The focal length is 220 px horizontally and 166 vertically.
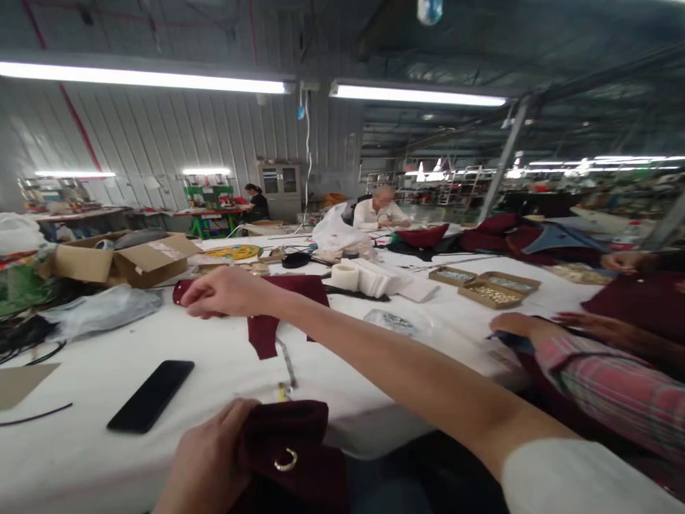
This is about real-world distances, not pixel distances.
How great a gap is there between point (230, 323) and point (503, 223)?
166.5 cm

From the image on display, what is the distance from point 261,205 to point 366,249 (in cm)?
340.9

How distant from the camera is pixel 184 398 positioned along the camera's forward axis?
0.388m

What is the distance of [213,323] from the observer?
62.0cm

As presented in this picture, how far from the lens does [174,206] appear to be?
4331mm

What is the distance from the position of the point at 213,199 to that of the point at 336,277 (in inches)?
153.07

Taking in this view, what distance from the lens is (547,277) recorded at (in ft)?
3.705

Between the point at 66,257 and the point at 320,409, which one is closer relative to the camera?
the point at 320,409

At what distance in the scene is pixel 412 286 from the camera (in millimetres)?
886

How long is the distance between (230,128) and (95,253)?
427.4 centimetres

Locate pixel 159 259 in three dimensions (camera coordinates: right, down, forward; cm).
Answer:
(-71.0, 1.5, 74.2)

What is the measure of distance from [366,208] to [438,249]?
3.201ft

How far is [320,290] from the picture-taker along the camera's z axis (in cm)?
77.1

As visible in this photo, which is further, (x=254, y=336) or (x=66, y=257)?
(x=66, y=257)

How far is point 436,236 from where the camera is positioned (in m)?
1.479

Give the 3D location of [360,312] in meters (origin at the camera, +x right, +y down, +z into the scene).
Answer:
(0.052, 0.238, 0.740)

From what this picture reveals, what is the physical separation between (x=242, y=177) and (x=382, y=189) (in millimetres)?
3323

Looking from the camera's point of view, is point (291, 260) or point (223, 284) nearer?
point (223, 284)

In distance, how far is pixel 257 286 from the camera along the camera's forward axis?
257mm

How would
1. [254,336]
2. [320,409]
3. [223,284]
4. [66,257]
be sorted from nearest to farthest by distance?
[223,284] < [320,409] < [254,336] < [66,257]

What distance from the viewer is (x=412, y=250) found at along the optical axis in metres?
1.444

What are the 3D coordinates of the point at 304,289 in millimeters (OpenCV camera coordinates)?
(-121, 135, 680)

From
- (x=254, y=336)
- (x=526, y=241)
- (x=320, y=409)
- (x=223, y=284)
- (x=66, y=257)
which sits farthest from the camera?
(x=526, y=241)
